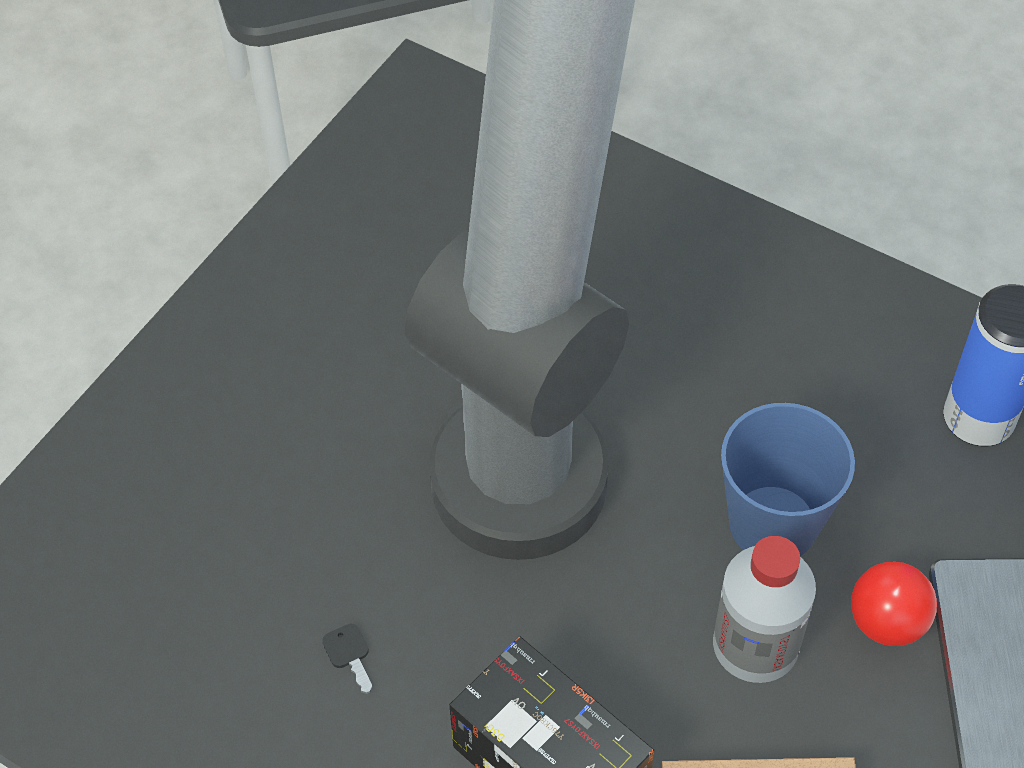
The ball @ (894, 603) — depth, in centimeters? 117.5
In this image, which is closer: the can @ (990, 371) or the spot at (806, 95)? can @ (990, 371)
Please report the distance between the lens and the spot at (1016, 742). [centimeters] 116.4
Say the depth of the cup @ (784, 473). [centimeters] 127.1
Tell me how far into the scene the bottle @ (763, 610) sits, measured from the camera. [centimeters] 112.9
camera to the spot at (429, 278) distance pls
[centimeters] 110.6
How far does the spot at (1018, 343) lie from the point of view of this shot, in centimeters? 119.7
